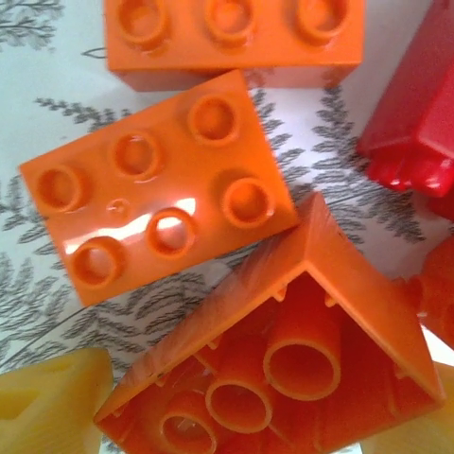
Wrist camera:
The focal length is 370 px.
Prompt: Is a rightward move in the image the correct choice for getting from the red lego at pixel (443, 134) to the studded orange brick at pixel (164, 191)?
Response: No

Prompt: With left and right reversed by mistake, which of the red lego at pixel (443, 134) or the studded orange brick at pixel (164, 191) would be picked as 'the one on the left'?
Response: The red lego

